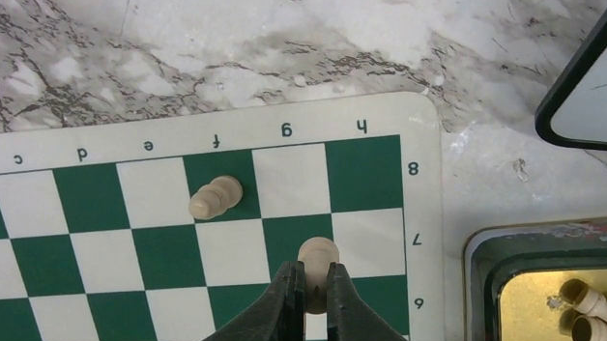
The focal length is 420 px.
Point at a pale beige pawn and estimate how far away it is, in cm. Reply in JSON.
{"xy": [217, 195], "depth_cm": 19.3}
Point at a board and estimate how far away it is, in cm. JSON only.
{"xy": [72, 260], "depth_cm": 23.8}
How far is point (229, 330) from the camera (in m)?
0.085
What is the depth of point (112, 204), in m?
0.227
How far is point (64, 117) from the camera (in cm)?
21.7
